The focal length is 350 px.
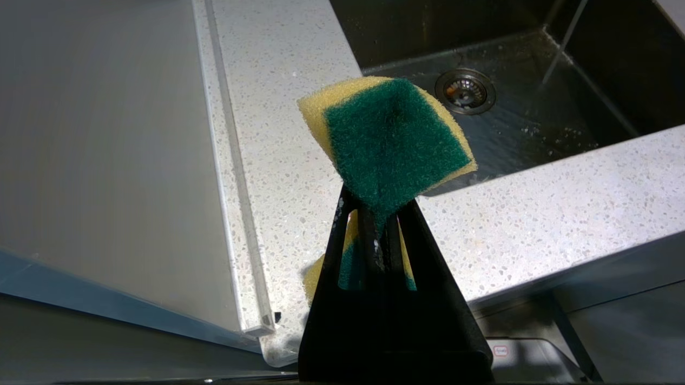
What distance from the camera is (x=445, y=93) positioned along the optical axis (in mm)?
689

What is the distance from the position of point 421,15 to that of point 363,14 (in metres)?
0.112

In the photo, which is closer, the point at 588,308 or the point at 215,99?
the point at 215,99

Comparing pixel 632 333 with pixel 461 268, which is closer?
pixel 461 268

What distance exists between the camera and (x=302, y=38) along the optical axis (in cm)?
42.2

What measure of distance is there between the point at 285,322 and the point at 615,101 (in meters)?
0.724

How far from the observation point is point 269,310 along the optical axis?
0.926ft

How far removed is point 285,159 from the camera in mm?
344

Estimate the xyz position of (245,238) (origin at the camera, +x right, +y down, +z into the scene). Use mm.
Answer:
(-77, 36, 276)

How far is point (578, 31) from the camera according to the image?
69.1 cm

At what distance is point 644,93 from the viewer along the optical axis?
0.601m

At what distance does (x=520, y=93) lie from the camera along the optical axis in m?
0.686

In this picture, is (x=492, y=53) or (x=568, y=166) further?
(x=492, y=53)

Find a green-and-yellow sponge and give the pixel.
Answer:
[391,144]

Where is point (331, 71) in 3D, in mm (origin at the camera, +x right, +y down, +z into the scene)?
(-13, -136, 400)

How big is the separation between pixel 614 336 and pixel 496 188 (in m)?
0.809

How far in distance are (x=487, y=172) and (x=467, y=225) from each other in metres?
0.332

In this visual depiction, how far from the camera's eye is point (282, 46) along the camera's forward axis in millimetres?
412
